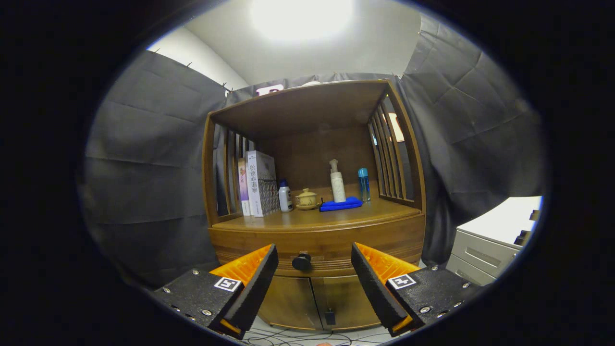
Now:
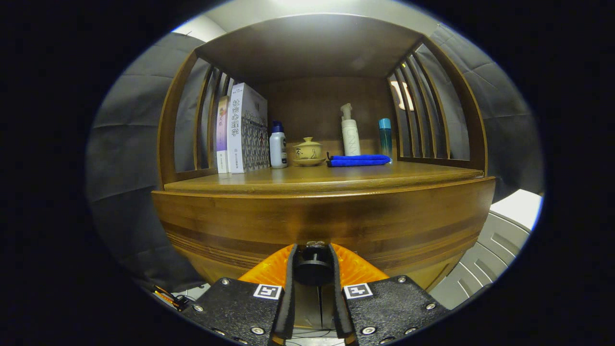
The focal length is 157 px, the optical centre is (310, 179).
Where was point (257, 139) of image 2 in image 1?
[269, 191]
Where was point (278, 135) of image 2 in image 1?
[285, 189]
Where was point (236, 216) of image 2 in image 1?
[264, 244]
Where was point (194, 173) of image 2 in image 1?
[229, 216]
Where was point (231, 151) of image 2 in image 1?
[253, 202]
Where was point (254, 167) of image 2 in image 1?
[269, 212]
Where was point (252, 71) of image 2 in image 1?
[259, 130]
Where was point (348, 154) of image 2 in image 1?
[335, 199]
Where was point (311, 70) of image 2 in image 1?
[304, 129]
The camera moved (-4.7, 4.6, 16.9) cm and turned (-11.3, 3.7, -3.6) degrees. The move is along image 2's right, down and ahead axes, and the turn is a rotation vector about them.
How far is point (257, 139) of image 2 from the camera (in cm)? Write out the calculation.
In image 1: (269, 191)
Lens distortion: too large to triangulate
Depth ≈ 38.4 cm
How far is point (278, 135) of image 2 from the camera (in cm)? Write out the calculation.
In image 1: (285, 189)
Lens distortion: too large to triangulate
Depth ≈ 37.3 cm
